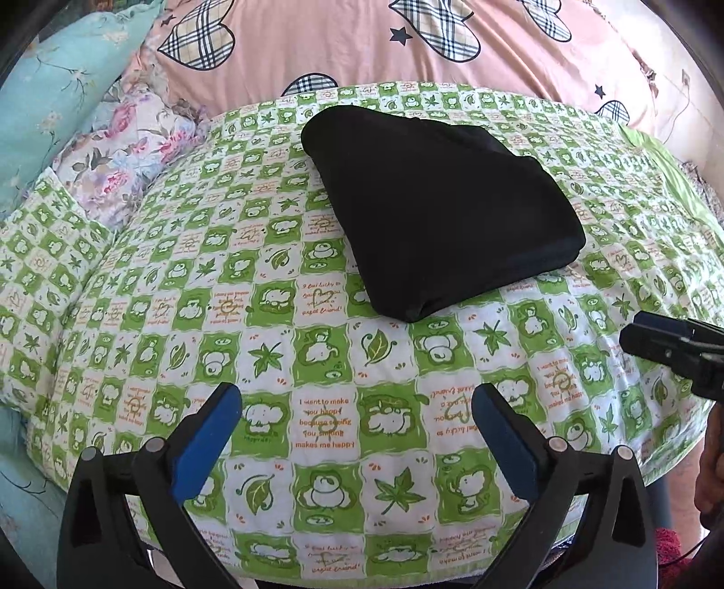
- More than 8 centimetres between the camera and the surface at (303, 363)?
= yep
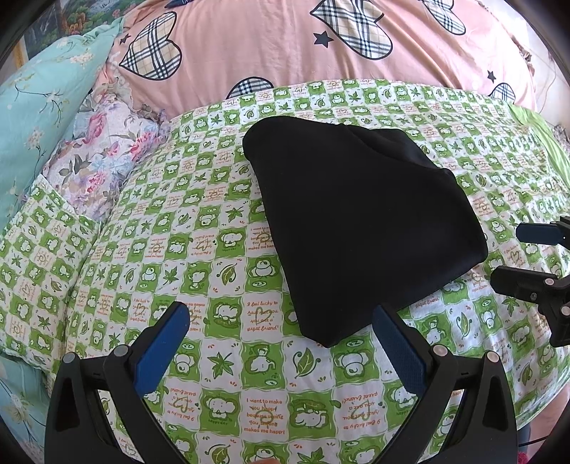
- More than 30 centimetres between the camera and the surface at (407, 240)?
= nope
